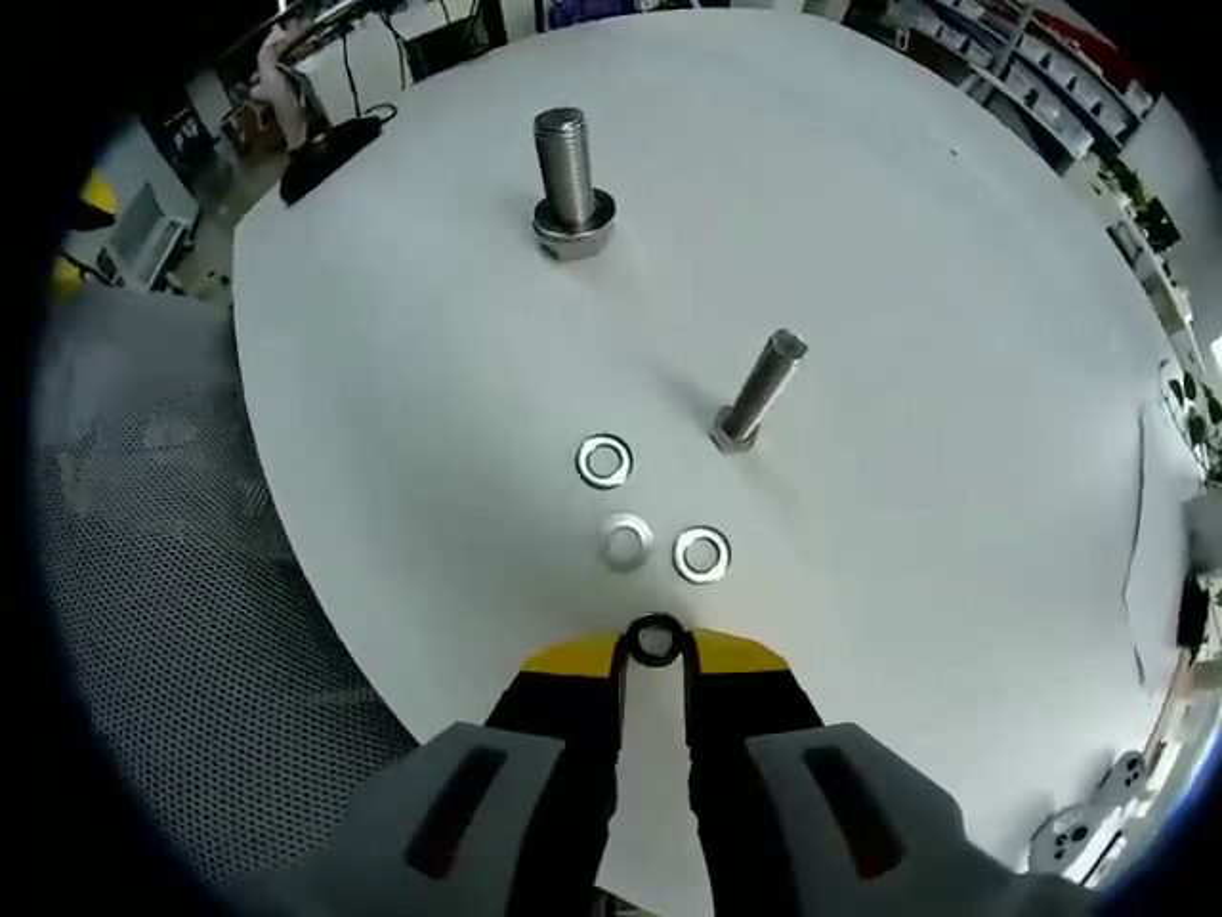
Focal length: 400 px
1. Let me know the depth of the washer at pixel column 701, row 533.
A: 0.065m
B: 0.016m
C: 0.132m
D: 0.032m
C
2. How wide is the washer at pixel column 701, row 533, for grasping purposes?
0.019m
